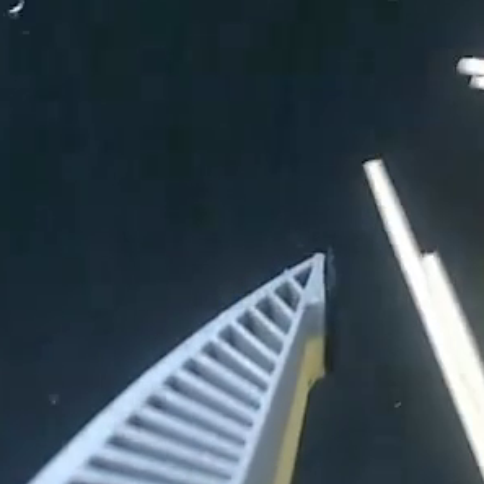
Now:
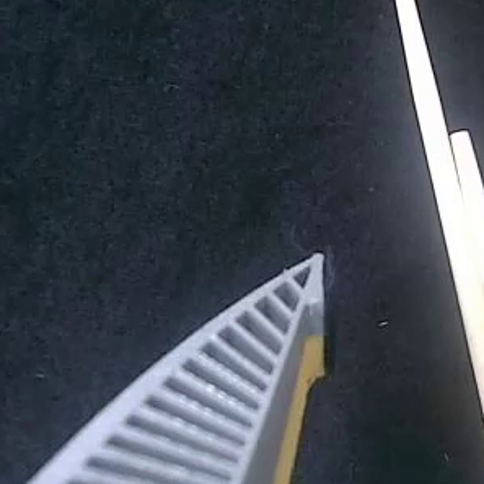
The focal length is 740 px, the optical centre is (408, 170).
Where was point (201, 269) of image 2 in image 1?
hidden
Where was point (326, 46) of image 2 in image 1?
[316, 213]
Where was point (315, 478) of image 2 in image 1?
out of view
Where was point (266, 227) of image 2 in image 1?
hidden
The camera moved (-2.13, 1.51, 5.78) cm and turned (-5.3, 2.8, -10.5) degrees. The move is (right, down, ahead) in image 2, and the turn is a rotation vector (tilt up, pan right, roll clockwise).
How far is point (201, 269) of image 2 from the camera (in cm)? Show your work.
In image 1: hidden, so can't triangulate
Depth by eye ≈ 16.3 cm
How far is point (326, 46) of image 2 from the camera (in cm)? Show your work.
In image 1: (316, 213)
Lens distortion: small
Corrected for the turn = (316, 213) rotated by (5.3, -2.8, 10.5) degrees = (279, 124)
Shift in y = 124 − 46 = 78 px
Pixels from centre = 124 − 170 = -46 px
Depth = (focal length × move down − pixels from centre × move ahead) / shift = (740 × 1.51 − (-46) × 5.78) / 78 = (1117.4 − (-265.88)) / 78 = 1383.28 / 78 = 17.7 cm
